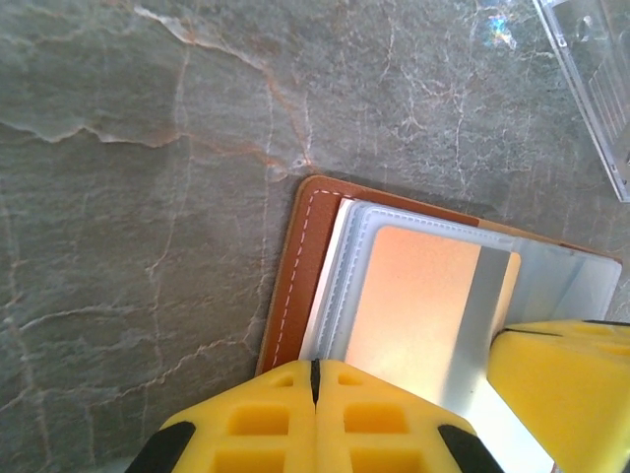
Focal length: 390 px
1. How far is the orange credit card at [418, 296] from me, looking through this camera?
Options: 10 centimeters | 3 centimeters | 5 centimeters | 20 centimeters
10 centimeters
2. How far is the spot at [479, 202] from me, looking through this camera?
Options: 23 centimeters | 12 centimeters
12 centimeters
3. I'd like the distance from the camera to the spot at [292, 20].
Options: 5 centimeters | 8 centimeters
8 centimeters
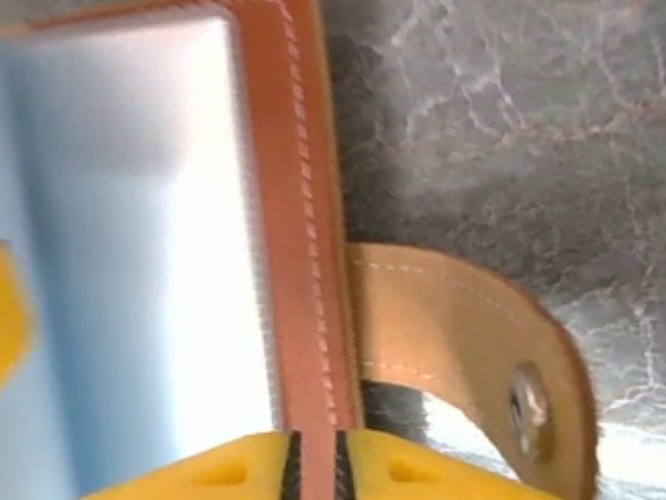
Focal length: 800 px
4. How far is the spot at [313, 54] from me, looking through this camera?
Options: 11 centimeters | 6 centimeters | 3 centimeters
11 centimeters
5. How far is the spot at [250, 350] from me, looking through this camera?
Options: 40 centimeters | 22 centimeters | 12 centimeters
12 centimeters
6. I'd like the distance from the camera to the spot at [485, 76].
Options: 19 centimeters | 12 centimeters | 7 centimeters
12 centimeters
